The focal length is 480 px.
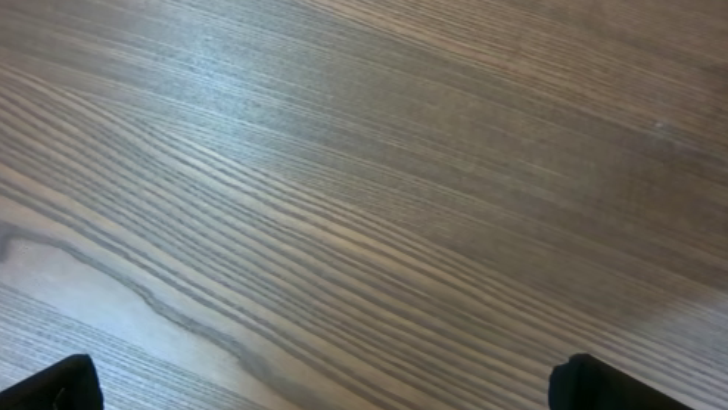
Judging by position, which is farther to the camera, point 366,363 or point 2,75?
point 2,75

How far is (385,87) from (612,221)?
0.175m

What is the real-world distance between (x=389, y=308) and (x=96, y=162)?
9.33 inches

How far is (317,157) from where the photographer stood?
0.333m

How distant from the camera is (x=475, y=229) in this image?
1.071 feet

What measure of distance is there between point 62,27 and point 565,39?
0.364m

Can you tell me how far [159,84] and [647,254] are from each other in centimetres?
35.5

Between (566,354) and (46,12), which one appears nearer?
(566,354)

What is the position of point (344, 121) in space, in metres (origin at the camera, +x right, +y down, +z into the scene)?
(-0.014, -0.058, 0.334)

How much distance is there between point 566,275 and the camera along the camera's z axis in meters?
0.323

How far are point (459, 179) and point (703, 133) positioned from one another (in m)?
0.161

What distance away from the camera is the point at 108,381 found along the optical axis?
0.329 metres

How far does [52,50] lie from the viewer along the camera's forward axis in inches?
13.62

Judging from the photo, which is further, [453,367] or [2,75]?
[2,75]

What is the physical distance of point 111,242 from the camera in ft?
1.100

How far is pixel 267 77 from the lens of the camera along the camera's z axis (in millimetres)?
338

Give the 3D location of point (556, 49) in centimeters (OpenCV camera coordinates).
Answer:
(13.0, -10.5, 33.2)

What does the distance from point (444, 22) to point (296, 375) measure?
0.865 ft

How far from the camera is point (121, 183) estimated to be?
1.107ft

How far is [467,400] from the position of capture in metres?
0.320

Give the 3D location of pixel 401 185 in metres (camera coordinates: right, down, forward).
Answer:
(0.025, -0.014, 0.330)
